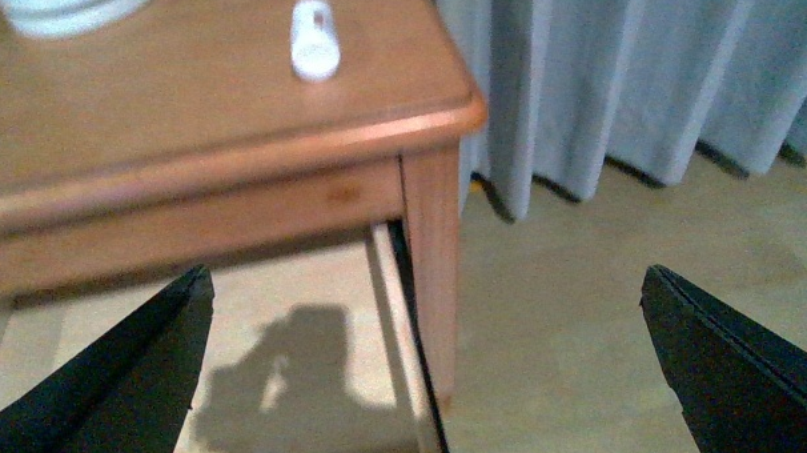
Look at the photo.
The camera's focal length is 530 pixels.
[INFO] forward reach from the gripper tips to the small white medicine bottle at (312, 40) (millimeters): 246
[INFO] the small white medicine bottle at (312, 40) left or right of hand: left
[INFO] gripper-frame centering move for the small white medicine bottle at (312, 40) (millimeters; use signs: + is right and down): [-51, 26]
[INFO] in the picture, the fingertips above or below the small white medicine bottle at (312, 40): below
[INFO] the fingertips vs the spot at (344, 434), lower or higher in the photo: higher
